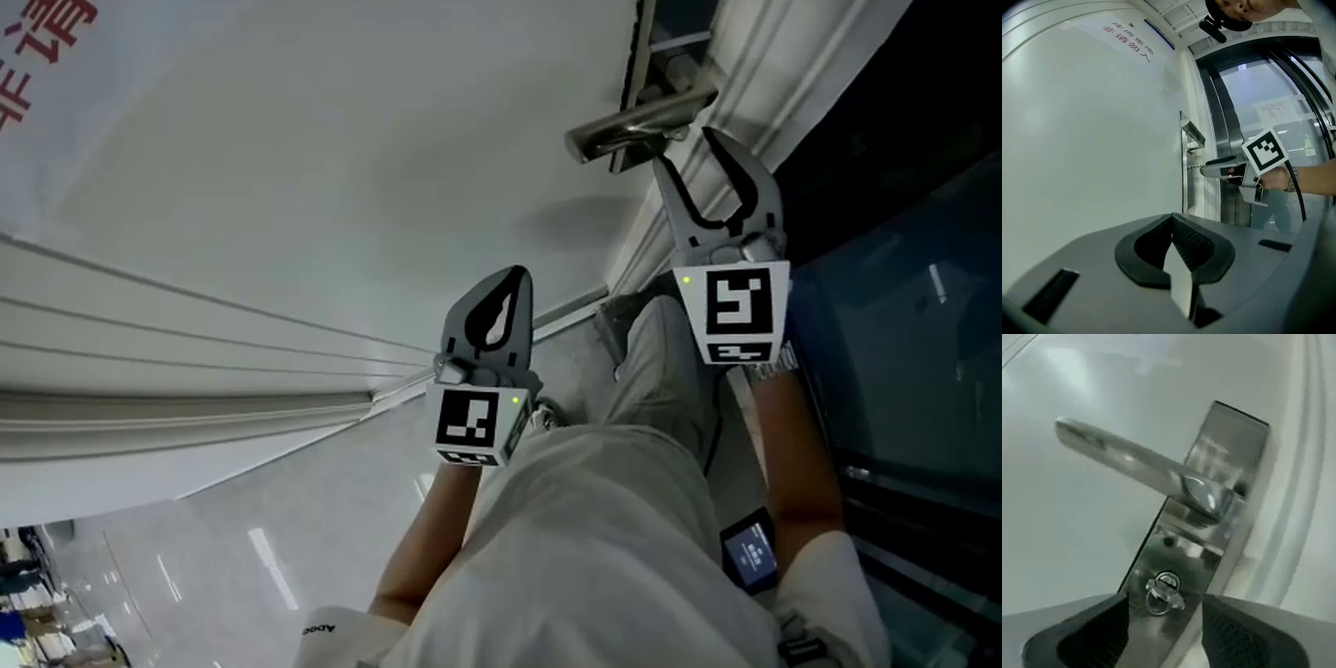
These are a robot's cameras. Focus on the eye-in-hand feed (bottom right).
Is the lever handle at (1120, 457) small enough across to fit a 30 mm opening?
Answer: yes
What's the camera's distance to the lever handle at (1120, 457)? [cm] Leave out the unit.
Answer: 10.4
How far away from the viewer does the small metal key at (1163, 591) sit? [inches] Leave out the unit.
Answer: 5.6
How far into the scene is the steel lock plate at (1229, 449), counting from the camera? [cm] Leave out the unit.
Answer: 17.1
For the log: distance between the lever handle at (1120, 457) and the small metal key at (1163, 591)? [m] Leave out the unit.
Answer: 0.110
